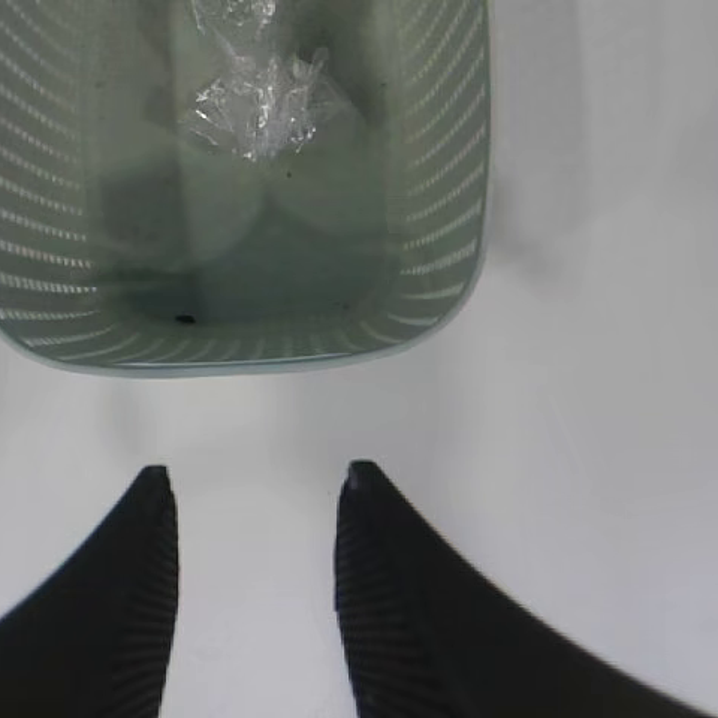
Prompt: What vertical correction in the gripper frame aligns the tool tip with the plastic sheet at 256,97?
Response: You'd move 40 millimeters up.

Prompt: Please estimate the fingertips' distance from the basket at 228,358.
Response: 97 millimeters, roughly.

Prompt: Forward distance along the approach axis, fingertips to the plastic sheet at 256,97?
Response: Looks like 175 millimeters.

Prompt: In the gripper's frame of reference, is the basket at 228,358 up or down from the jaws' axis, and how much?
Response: Move the gripper 23 millimeters down.

